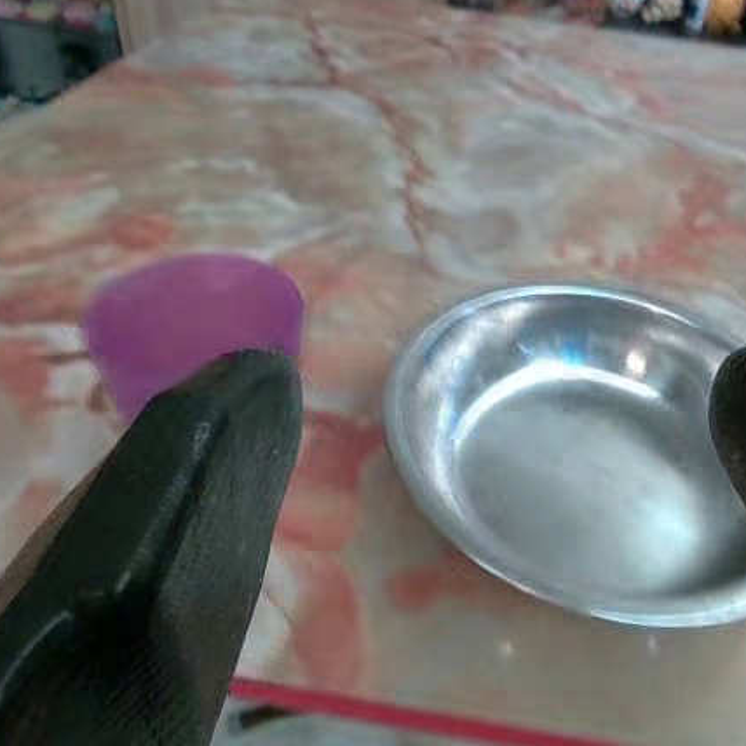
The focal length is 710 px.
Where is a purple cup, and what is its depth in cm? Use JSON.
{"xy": [213, 302], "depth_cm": 25.4}
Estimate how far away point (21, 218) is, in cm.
42.4
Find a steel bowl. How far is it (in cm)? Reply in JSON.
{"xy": [546, 406], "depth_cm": 32.5}
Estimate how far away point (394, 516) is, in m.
0.281
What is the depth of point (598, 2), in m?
1.431
